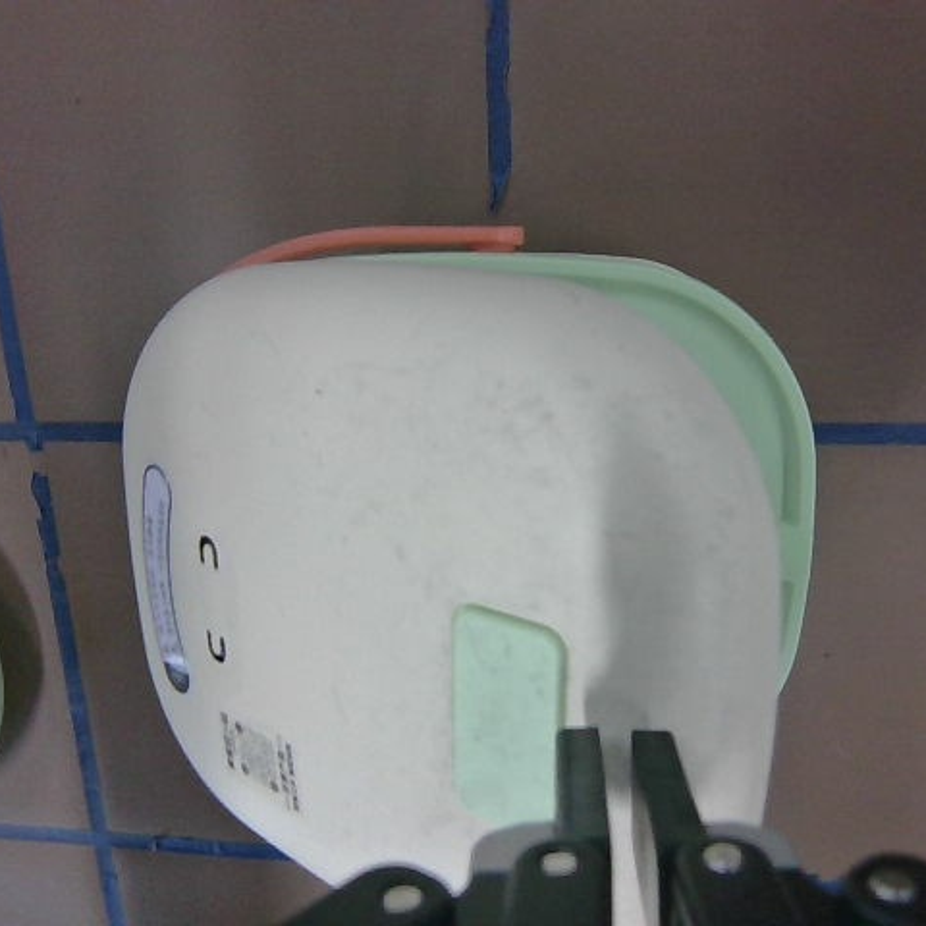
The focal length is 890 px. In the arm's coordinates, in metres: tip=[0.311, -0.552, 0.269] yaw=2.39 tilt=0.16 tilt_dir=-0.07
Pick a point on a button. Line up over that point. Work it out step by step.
Button: at (508, 705)
Going straight down, the gripper lands at: (621, 734)
Error right in the picture ≈ -0.025 m
Error up in the picture ≈ -0.001 m
Picture right, in the arm's axes = (cos(yaw), sin(yaw)) = (cos(2.39), sin(2.39)) = (-0.731, 0.683)
Picture up, in the arm's axes = (-sin(yaw), cos(yaw)) = (-0.683, -0.731)
Move = error right · picture right + error up · picture up = -0.025 · (-0.731, 0.683) + (-0.001) · (-0.683, -0.731) = (0.019, -0.016) m
Target = tip + move = (0.311, -0.552) + (0.019, -0.016) = (0.330, -0.568) m
Length of the move = √(0.019² + (-0.016)²) = 0.025 m
Lined up to begin with (within 0.02 m)? 0.025 ≥ 0.02, so no
